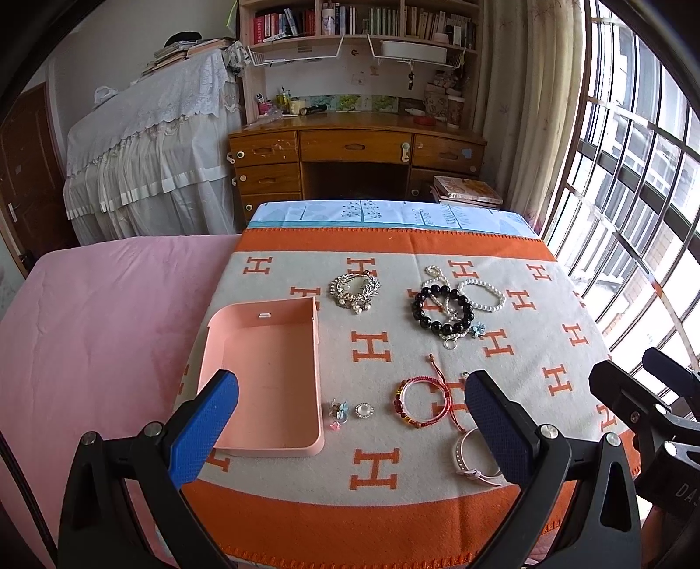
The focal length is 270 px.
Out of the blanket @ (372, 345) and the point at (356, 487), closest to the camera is the point at (356, 487).
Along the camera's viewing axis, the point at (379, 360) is 0.314 metres out.
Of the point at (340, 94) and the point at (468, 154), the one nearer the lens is the point at (468, 154).
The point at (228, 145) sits 1.091 metres from the camera.
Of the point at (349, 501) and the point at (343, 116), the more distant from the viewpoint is the point at (343, 116).
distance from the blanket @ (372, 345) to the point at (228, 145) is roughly 1.281 metres
